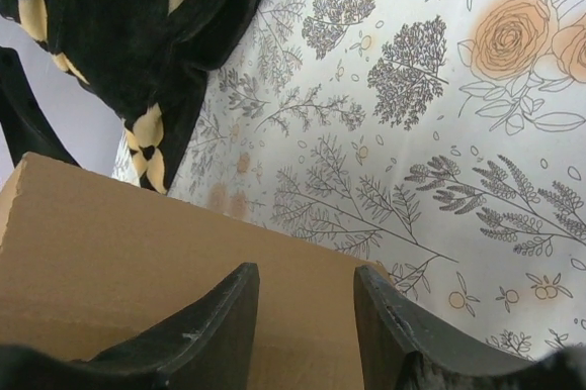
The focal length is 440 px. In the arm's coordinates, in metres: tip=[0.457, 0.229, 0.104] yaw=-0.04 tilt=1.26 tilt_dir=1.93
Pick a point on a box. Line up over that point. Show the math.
Box: pixel (111, 253)
Going straight down, the gripper lands at: (465, 280)
Gap right in the picture: about -0.034 m
Gap up in the picture: about 0.006 m
Picture right, in the arm's axes = (cos(yaw), sin(yaw)) = (cos(-0.04), sin(-0.04)) = (0.999, -0.040)
Picture up, in the arm's axes = (-sin(yaw), cos(yaw)) = (0.040, 0.999)
Move = gap right * picture right + gap up * picture up = -0.034 * (0.999, -0.040) + 0.006 * (0.040, 0.999) = (-0.034, 0.007) m
Goal = tip + move = (0.457, 0.229) + (-0.034, 0.007) = (0.423, 0.236) m
Length of the move = sqrt((-0.034)^2 + 0.007^2) = 0.035 m
Lined up before moving (within 0.02 m)? 0.035 >= 0.02, so no
